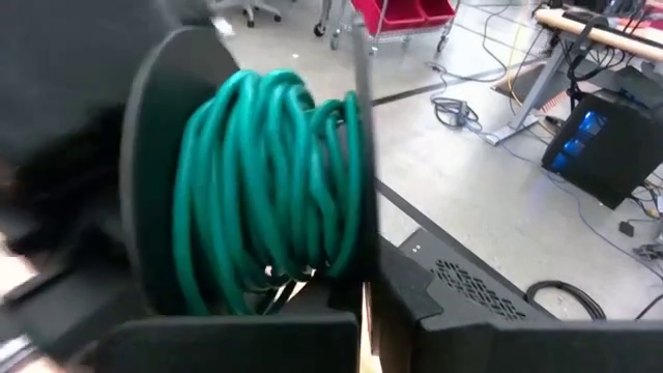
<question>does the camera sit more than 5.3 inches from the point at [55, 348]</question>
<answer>no</answer>
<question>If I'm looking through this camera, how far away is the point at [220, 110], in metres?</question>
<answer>around 0.082 metres</answer>
